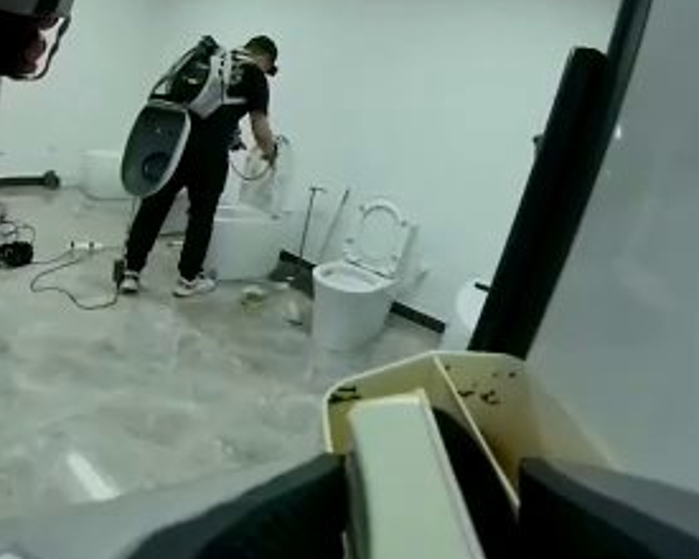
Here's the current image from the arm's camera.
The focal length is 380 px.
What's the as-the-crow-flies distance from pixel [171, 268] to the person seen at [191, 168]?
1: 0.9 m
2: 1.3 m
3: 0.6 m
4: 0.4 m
1
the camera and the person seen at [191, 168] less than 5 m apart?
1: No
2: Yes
2
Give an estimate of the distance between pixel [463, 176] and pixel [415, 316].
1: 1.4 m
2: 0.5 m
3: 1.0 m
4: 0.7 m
3
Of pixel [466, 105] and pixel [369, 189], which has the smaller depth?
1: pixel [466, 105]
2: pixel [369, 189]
1
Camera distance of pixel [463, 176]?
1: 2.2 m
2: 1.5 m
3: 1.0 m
1
